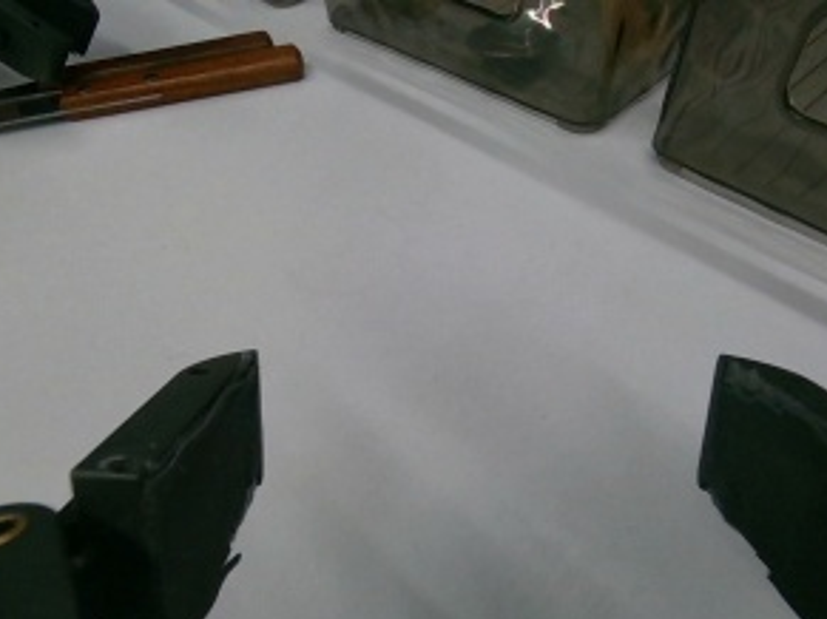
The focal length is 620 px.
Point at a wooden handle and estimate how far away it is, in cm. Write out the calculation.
Location: (163, 78)
Edges: (64, 94), (296, 52)
Size in the image = √((296 − 64)² + (94 − 52)²) = 236 px
True size ≈ 9.5 cm
Distance = focal length × true size / size in the image = 620 × 9.5 / 236 = 25.0 cm
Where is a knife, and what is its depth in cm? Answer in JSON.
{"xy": [237, 63], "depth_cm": 25.1}
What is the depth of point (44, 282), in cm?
19.3
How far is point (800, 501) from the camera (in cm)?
7.7
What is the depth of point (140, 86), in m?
0.247
